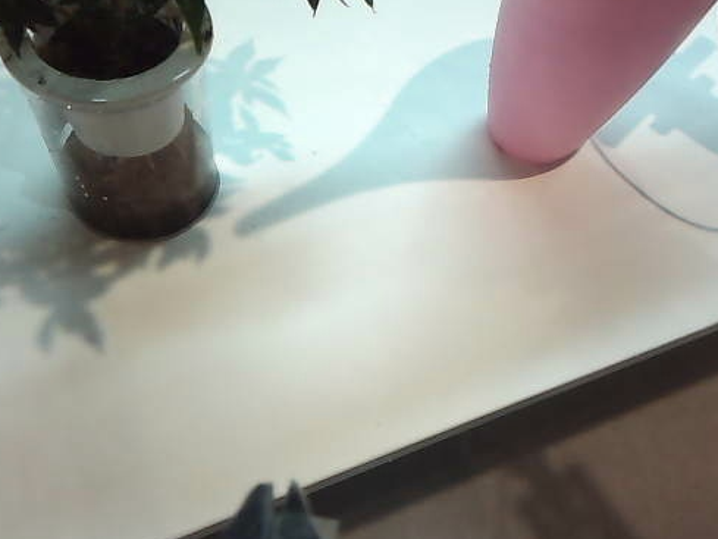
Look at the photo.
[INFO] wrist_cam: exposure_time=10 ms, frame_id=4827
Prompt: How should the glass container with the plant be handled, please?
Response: Gently, keeping it upright

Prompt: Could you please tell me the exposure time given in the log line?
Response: 10 ms

Prompt: Does the plant at (x=124, y=81) appear closer to the camera than the floor at (x=623, y=505) in this picture?
Response: Yes

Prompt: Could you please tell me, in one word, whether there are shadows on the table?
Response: Yes

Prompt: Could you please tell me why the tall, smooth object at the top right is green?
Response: The tall, smooth object at the top right is actually pink, not green.

